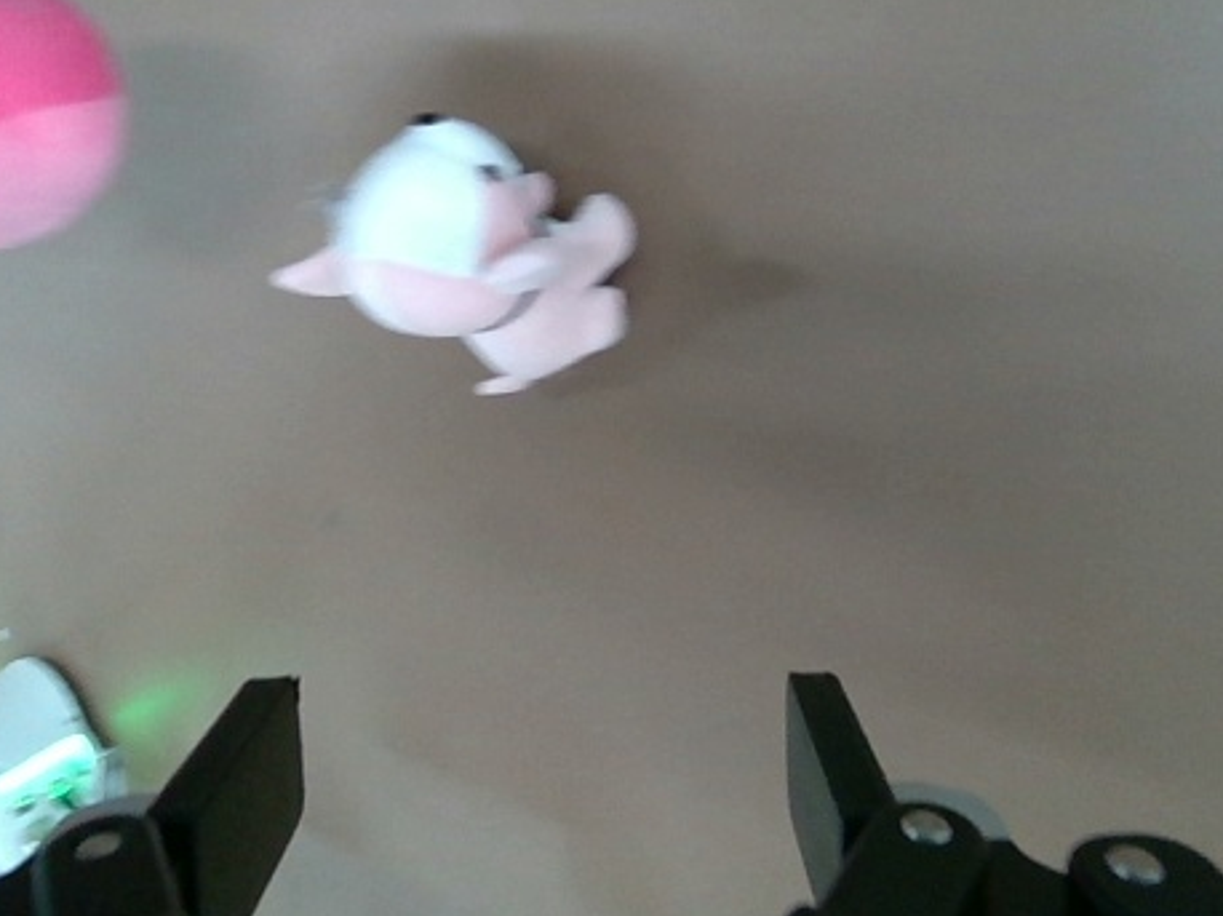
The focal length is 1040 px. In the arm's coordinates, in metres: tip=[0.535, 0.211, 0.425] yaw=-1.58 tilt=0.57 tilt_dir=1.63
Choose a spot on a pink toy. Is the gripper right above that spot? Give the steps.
Pink toy: at (452, 247)
Where the gripper would land: (1032, 336)
Gap right in the picture ≈ -0.241 m
Gap up in the picture ≈ 0.048 m
Picture right, in the arm's axes = (cos(yaw), sin(yaw)) = (cos(-1.58), sin(-1.58)) = (-0.009, -1.000)
Picture up, in the arm's axes = (-sin(yaw), cos(yaw)) = (1.000, -0.009)
Move = gap right × picture right + gap up × picture up = -0.241 × (-0.009, -1.000) + 0.048 × (1.000, -0.009) = (0.050, 0.241) m
New position = tip + move = (0.535, 0.211) + (0.050, 0.241) = (0.585, 0.452) m
Length of the move = √(0.050² + 0.241²) = 0.246 m
Lined up (within 0.02 m)? 0.246 ≥ 0.02, so no
